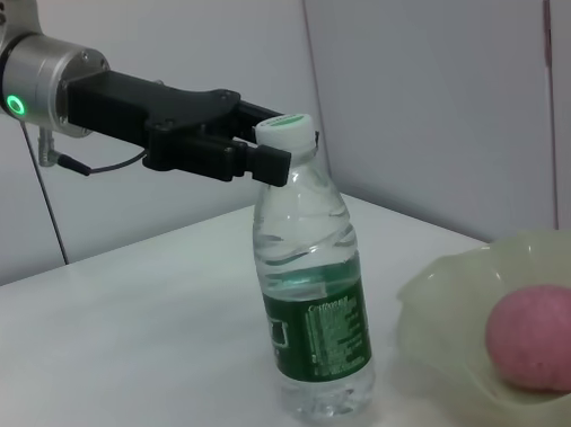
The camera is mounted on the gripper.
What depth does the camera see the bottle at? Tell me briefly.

The bottle is at a depth of 37.2 centimeters.

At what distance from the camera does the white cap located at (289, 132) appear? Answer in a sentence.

The white cap located at (289, 132) sits 36.3 centimeters from the camera.

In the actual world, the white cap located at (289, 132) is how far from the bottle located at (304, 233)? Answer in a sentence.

From the white cap located at (289, 132) to the bottle located at (304, 233) it is 5.5 centimeters.

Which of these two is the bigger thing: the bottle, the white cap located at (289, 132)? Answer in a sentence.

Between the white cap located at (289, 132) and the bottle, the bigger item is the bottle.

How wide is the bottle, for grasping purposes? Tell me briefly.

The width of the bottle is 5.7 centimeters.

